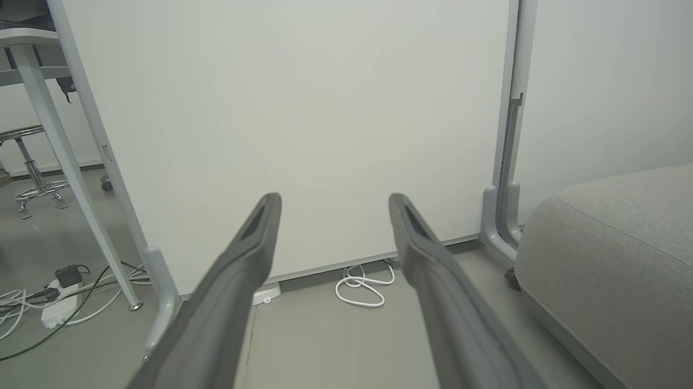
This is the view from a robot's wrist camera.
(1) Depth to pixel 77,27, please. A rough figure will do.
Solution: 507 mm
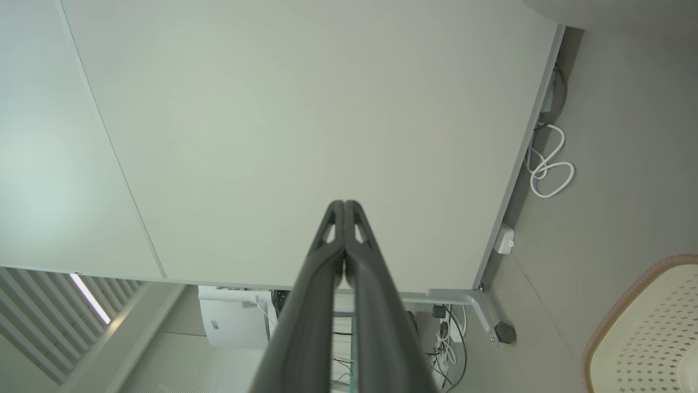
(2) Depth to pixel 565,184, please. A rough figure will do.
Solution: 650 mm
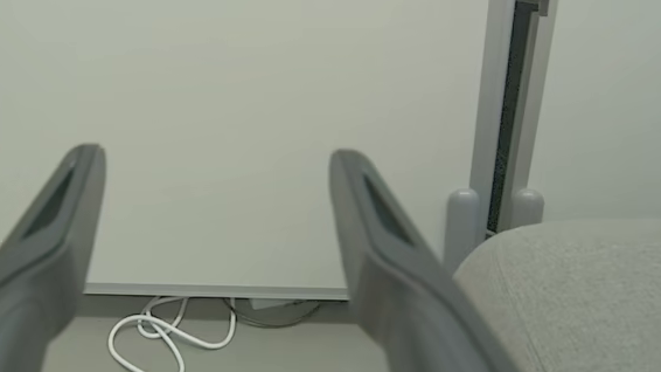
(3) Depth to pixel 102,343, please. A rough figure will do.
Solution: 850 mm
